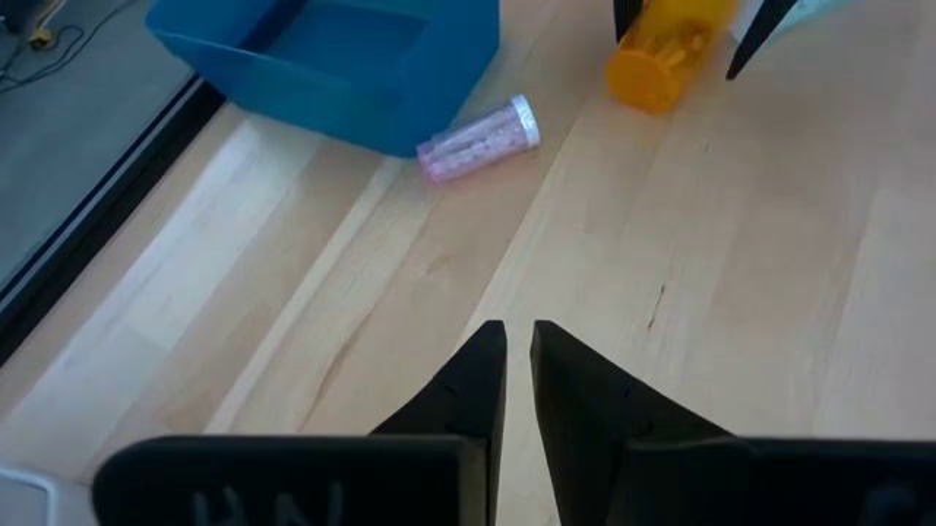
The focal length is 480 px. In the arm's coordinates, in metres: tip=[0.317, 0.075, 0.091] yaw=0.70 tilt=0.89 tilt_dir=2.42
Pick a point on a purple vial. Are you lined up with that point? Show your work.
Purple vial: pixel (478, 139)
Spot straight below the gripper: (540, 433)
Gap right in the image ≈ -0.020 m
Gap up in the image ≈ 0.142 m
Image right, in the arm's axes = (cos(yaw), sin(yaw)) = (cos(0.70), sin(0.70)) = (0.765, 0.644)
Image up, in the arm's axes = (-sin(yaw), cos(yaw)) = (-0.644, 0.765)
Move = gap right × image right + gap up × image up = -0.020 × (0.765, 0.644) + 0.142 × (-0.644, 0.765) = (-0.107, 0.096) m
New position = tip + move = (0.317, 0.075) + (-0.107, 0.096) = (0.210, 0.171) m
Distance to move = √((-0.107)² + 0.096²) = 0.144 m
Lined up (within 0.02 m)? 0.144 ≥ 0.02, so no
